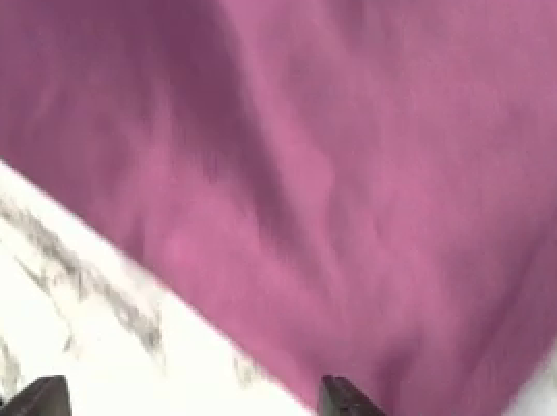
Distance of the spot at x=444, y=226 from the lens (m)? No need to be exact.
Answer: That's 0.19 m.
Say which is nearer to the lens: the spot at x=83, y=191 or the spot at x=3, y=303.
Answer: The spot at x=83, y=191 is the nearer one.
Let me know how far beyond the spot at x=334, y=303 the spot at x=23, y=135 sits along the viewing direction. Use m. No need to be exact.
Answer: It's 0.05 m deeper.
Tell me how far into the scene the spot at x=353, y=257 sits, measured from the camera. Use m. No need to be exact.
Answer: I'd estimate 0.21 m.
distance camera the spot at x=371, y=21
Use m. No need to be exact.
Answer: It's roughly 0.18 m from the lens.
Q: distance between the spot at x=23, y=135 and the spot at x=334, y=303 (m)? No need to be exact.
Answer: Around 0.12 m, point to point.
